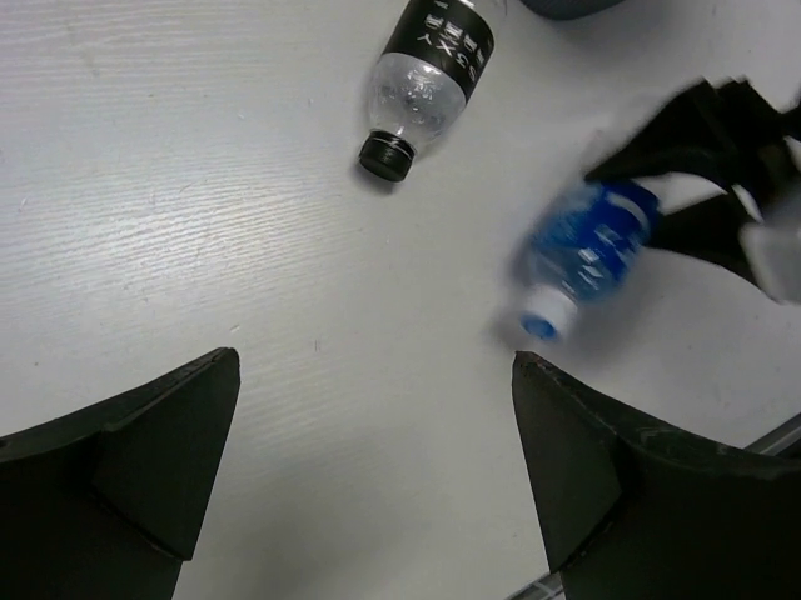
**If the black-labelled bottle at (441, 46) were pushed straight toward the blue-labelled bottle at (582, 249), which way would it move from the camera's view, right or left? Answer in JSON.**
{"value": "right"}

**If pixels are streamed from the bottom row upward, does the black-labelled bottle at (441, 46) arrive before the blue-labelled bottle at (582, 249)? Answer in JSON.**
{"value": "no"}

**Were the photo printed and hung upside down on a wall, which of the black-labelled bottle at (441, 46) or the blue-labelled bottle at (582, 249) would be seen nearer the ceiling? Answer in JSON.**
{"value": "the blue-labelled bottle"}

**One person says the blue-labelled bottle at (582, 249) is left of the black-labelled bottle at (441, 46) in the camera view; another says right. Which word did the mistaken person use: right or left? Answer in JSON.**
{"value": "left"}

